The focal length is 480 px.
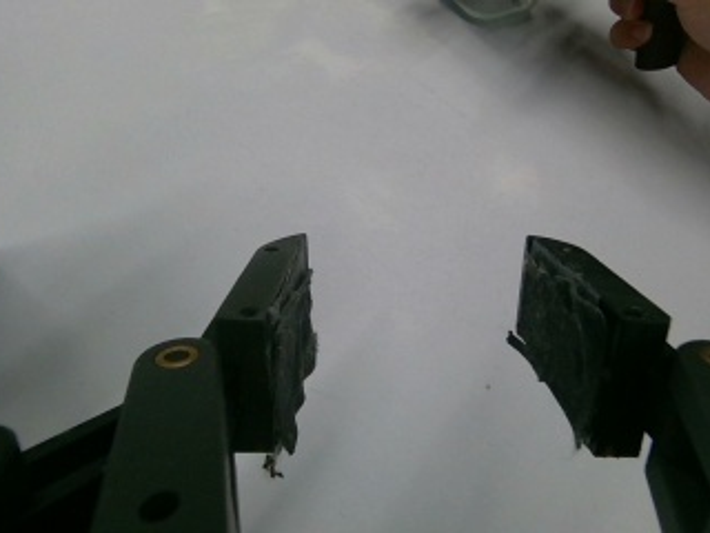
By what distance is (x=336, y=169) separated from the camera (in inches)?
8.35

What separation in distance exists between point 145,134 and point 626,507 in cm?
23.1

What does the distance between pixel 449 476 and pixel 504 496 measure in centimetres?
2.1

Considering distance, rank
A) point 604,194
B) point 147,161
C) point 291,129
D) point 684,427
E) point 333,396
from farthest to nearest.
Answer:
point 604,194
point 291,129
point 147,161
point 333,396
point 684,427

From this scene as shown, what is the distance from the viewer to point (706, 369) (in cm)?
6.6

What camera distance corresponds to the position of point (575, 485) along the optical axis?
6.60 inches

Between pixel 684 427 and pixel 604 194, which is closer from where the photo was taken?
pixel 684 427

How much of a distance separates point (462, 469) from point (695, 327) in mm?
140

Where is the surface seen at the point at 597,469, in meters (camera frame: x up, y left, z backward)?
(-0.074, -0.089, -0.173)

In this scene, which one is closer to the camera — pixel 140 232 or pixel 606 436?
pixel 606 436

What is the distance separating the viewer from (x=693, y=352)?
6.9 centimetres

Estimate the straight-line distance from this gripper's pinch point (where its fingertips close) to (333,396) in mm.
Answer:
70

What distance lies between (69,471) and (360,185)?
0.540 ft

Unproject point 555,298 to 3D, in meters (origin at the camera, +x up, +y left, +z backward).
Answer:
(-0.006, -0.039, -0.092)

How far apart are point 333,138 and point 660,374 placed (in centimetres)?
17.5

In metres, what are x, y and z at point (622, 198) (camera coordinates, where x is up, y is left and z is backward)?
(0.036, -0.142, -0.250)

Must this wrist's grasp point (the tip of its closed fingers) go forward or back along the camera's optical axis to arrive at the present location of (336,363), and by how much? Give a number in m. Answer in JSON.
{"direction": "forward", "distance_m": 0.058}

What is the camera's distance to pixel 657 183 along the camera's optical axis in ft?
0.864

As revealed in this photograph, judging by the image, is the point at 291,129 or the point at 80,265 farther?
the point at 291,129

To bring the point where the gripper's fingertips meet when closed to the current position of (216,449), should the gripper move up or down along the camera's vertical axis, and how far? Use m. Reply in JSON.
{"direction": "down", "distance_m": 0.019}

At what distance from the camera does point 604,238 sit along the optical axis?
23.2 centimetres

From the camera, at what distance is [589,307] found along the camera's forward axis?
8.0cm

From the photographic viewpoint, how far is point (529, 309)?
0.349ft

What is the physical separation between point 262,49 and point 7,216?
13.6cm

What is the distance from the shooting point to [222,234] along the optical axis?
183 millimetres

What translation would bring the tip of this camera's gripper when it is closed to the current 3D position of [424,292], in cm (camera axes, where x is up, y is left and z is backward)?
(-0.8, -1.5, -8.1)

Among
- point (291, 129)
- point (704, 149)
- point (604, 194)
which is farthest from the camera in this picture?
point (704, 149)
